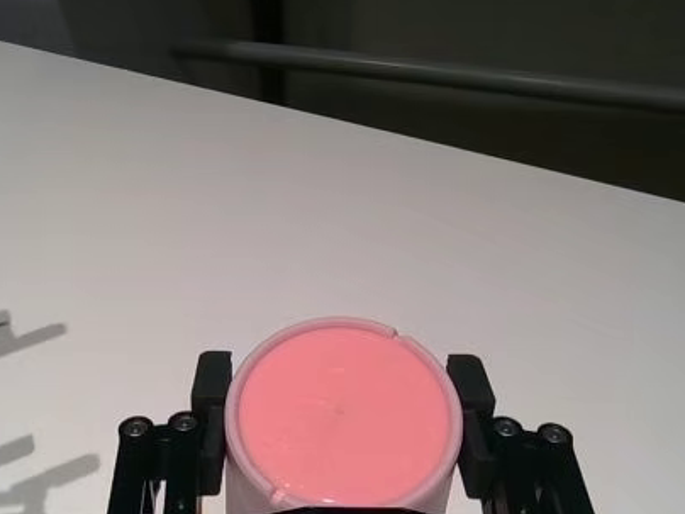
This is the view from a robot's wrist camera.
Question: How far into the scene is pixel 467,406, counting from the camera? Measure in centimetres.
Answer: About 15.9 cm.

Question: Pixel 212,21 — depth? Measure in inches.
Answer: About 33.1 in.

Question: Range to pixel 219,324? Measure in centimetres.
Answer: About 33.0 cm.

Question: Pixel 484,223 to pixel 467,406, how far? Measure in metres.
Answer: About 0.230 m.

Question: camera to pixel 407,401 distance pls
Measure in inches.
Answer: About 6.0 in.

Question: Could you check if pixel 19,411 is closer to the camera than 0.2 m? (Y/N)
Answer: N.

